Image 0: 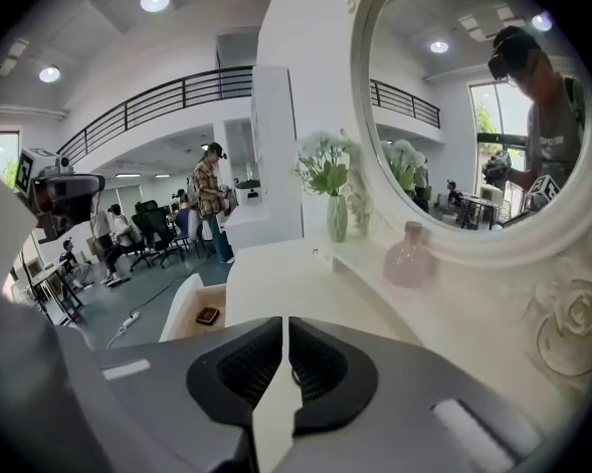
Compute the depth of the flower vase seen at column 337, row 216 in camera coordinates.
~392 mm
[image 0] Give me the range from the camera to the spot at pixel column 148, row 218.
~1653 mm
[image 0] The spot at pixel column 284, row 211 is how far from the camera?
~1152 mm
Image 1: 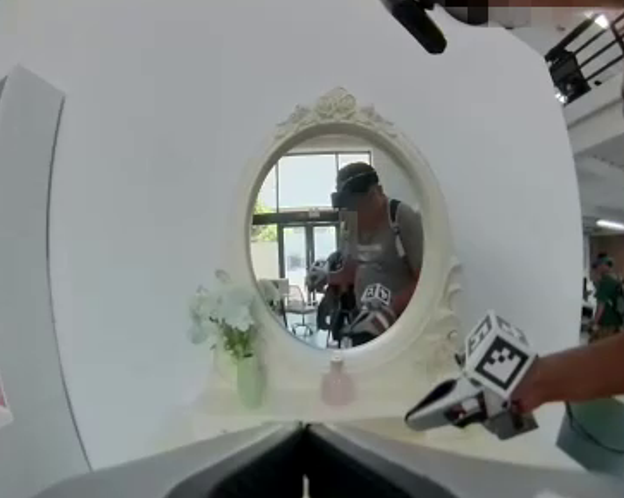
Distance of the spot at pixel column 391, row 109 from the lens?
~696 mm
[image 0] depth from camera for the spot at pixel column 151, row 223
~1722 mm
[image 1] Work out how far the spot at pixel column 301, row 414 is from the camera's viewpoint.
~491 mm
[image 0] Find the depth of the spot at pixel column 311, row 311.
~313 mm
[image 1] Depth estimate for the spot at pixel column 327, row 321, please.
~660 mm
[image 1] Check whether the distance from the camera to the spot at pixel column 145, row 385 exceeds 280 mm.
yes
